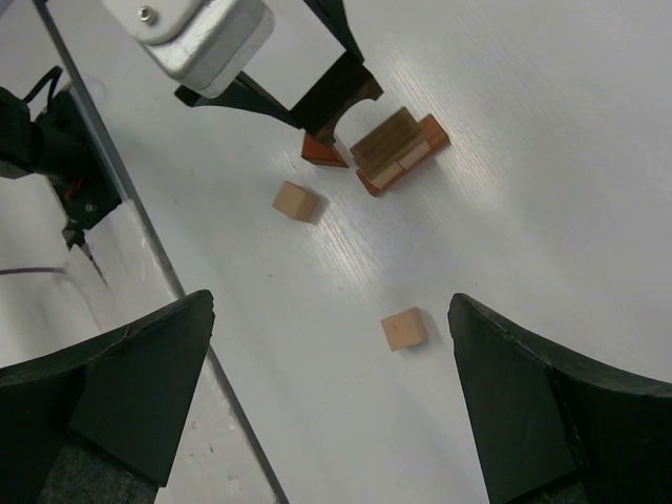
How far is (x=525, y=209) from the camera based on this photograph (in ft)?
1.182

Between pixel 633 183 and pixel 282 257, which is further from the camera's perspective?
pixel 282 257

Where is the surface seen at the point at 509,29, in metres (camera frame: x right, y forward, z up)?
(0.150, 0.372, 0.200)

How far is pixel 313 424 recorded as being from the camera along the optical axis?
42.4cm

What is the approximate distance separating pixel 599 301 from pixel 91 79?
664 millimetres

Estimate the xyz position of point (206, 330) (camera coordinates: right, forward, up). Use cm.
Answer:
(-4.8, 14.4, -2.8)

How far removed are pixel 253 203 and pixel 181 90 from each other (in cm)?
26.8

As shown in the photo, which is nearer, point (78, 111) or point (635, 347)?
point (635, 347)

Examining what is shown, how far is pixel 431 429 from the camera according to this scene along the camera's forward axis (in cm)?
38.1

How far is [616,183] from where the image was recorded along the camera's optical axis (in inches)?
13.24

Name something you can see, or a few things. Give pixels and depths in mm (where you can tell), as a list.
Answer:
- reddish wedge [323,152]
- dark brown arch block [341,97]: 281 mm

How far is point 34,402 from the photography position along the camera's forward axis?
0.065m

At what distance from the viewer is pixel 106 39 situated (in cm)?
55.7

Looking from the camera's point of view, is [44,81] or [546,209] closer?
[546,209]

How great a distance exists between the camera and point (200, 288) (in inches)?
19.00

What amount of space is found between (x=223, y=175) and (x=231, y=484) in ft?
1.133

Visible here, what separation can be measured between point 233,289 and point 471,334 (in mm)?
381

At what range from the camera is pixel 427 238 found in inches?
15.35
